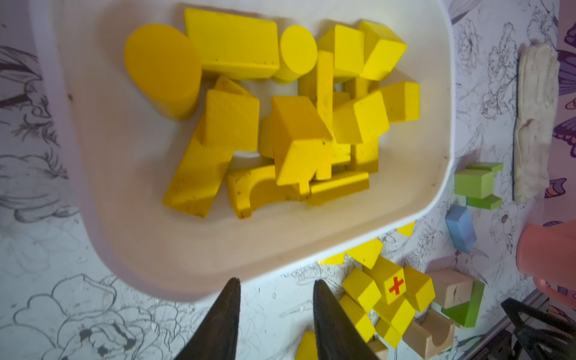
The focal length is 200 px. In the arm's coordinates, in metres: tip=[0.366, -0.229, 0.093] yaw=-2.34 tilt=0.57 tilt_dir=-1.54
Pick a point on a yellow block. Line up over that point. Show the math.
Yellow block: pixel (160, 55)
Spot straight below the gripper: (265, 272)
Gap right in the image ~ -0.047 m
Gap up in the image ~ 0.099 m
Image right, in the arm's axes = (cos(yaw), sin(yaw)) = (cos(-2.34), sin(-2.34)) = (-0.696, -0.718)
Image up, in the arm's axes = (-sin(yaw), cos(yaw)) = (0.718, -0.696)
Move = gap right * image right + gap up * image up = -0.047 * (-0.696, -0.718) + 0.099 * (0.718, -0.696) = (0.104, -0.035) m
Goal = tip + move = (0.366, -0.229) + (0.104, -0.035) = (0.470, -0.264) m
Length of the move = sqrt(0.104**2 + (-0.035)**2) = 0.110 m
Already lined up (within 0.02 m)? 0.110 >= 0.02, so no
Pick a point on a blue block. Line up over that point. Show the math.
Blue block: pixel (459, 219)
Spot straight below the gripper: (265, 272)
Gap right in the image ~ 0.295 m
Gap up in the image ~ -0.016 m (measured parallel to the ground, though from here the point appears above the landing spot)
Image right, in the arm's axes = (cos(yaw), sin(yaw)) = (cos(-2.34), sin(-2.34)) = (-0.696, -0.718)
Image up, in the arm's axes = (-sin(yaw), cos(yaw)) = (0.718, -0.696)
Move = gap right * image right + gap up * image up = 0.295 * (-0.696, -0.718) + (-0.016) * (0.718, -0.696) = (-0.217, -0.201) m
Goal = tip + move = (0.366, -0.229) + (-0.217, -0.201) = (0.149, -0.430) m
Length of the move = sqrt((-0.217)**2 + (-0.201)**2) = 0.296 m
Already lined up (within 0.02 m)? 0.296 >= 0.02, so no
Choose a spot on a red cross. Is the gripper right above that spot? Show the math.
Red cross: pixel (397, 283)
Spot straight below the gripper: (265, 272)
Gap right in the image ~ 0.159 m
Gap up in the image ~ -0.062 m
Image right, in the arm's axes = (cos(yaw), sin(yaw)) = (cos(-2.34), sin(-2.34)) = (-0.696, -0.718)
Image up, in the arm's axes = (-sin(yaw), cos(yaw)) = (0.718, -0.696)
Move = gap right * image right + gap up * image up = 0.159 * (-0.696, -0.718) + (-0.062) * (0.718, -0.696) = (-0.155, -0.071) m
Goal = tip + move = (0.366, -0.229) + (-0.155, -0.071) = (0.211, -0.300) m
Length of the move = sqrt((-0.155)**2 + (-0.071)**2) = 0.170 m
Lined up (within 0.02 m)? 0.170 >= 0.02, so no
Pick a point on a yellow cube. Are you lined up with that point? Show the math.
Yellow cube: pixel (385, 46)
Spot straight below the gripper: (265, 272)
Gap right in the image ~ 0.101 m
Gap up in the image ~ 0.138 m
Image right, in the arm's axes = (cos(yaw), sin(yaw)) = (cos(-2.34), sin(-2.34)) = (-0.696, -0.718)
Image up, in the arm's axes = (-sin(yaw), cos(yaw)) = (0.718, -0.696)
Move = gap right * image right + gap up * image up = 0.101 * (-0.696, -0.718) + 0.138 * (0.718, -0.696) = (0.029, -0.169) m
Goal = tip + move = (0.366, -0.229) + (0.029, -0.169) = (0.395, -0.398) m
Length of the move = sqrt(0.029**2 + (-0.169)**2) = 0.171 m
Lined up (within 0.02 m)? 0.171 >= 0.02, so no
